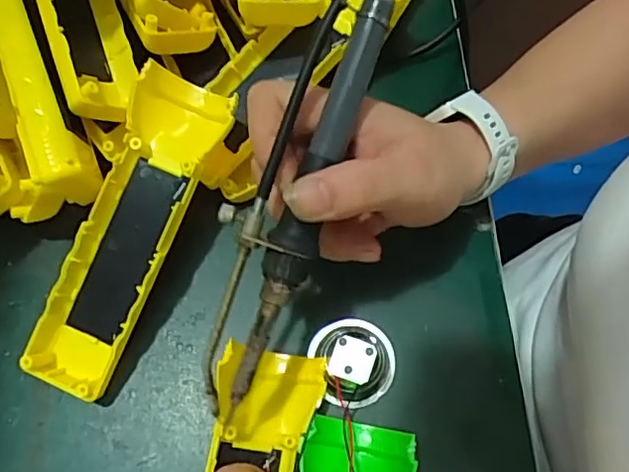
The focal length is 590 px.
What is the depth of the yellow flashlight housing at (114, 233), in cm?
29.5
